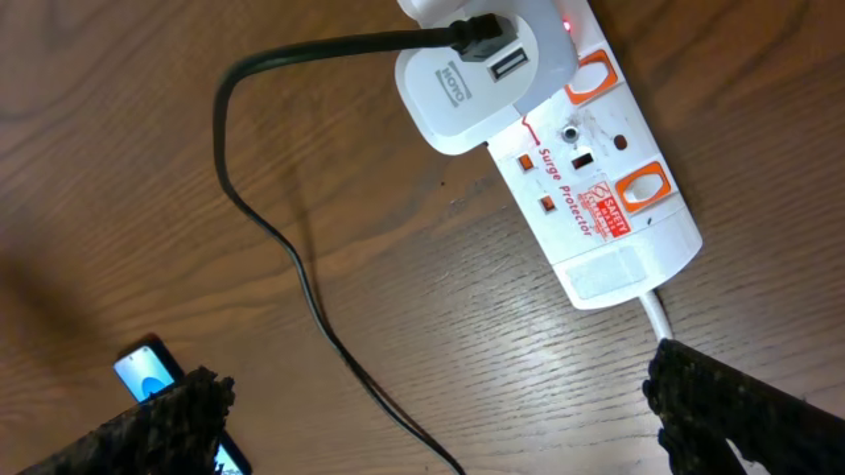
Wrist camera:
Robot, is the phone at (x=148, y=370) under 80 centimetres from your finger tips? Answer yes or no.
yes
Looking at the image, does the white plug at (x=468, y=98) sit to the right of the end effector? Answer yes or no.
yes
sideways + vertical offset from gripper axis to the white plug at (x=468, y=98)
You'd move 0.019 metres to the right and 0.050 metres up.
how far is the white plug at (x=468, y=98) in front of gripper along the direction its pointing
Roughly 0.104 metres ahead of the tips.
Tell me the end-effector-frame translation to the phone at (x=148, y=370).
In the gripper's own frame, the offset from the fingertips to the phone at (x=148, y=370) is 0.247 metres to the left, 0.200 metres down and 0.226 metres forward.
